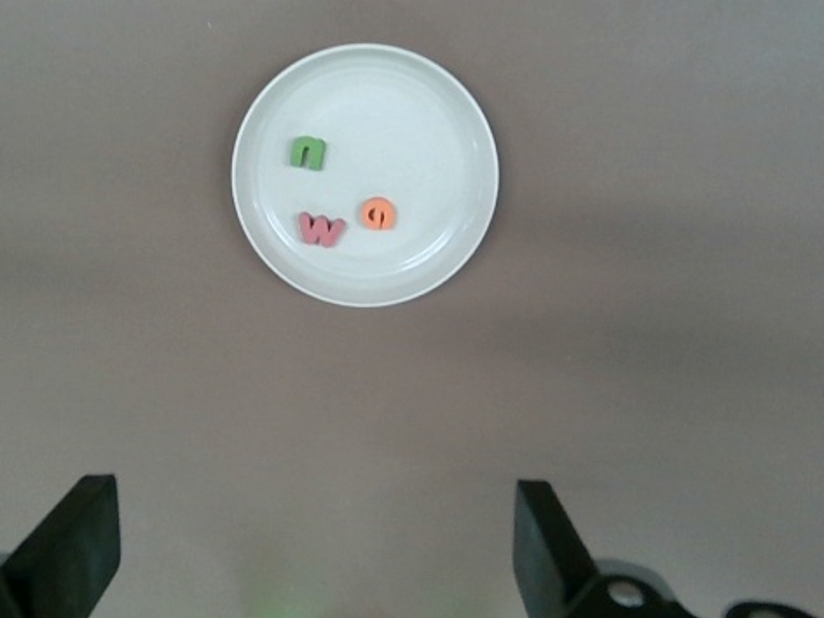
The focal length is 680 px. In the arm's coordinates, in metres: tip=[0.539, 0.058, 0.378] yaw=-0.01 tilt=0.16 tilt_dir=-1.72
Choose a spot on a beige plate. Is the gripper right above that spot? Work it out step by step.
Beige plate: pixel (398, 109)
Spot straight below the gripper: (358, 194)
Offset right in the image ≈ 0.031 m
Offset up in the image ≈ 0.066 m
Image right, in the arm's axes = (cos(yaw), sin(yaw)) = (cos(-0.01), sin(-0.01)) = (1.000, -0.010)
Image up, in the arm's axes = (-sin(yaw), cos(yaw)) = (0.010, 1.000)
Move = offset right × image right + offset up × image up = 0.031 × (1.000, -0.010) + 0.066 × (0.010, 1.000) = (0.032, 0.066) m
Goal = tip + move = (0.539, 0.058) + (0.032, 0.066) = (0.571, 0.124) m
Distance to move = √(0.032² + 0.066²) = 0.073 m
Lined up (within 0.02 m)? 0.073 ≥ 0.02, so no
